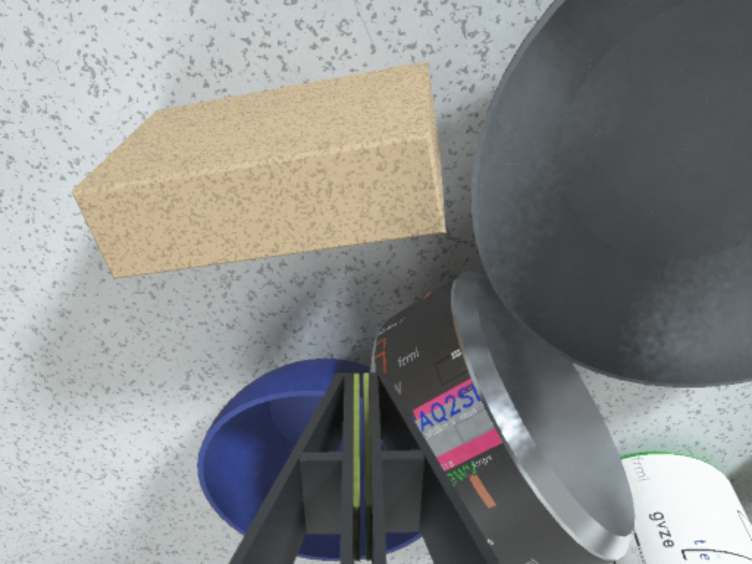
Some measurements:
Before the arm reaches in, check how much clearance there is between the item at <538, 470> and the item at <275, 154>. 2.7 cm
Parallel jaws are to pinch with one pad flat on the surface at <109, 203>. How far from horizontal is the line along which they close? 90 deg
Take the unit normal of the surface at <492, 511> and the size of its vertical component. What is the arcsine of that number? 68 deg
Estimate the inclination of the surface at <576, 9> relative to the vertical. 42 deg
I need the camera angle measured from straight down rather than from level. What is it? 33 deg
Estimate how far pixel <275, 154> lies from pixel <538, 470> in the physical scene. 8.8 cm
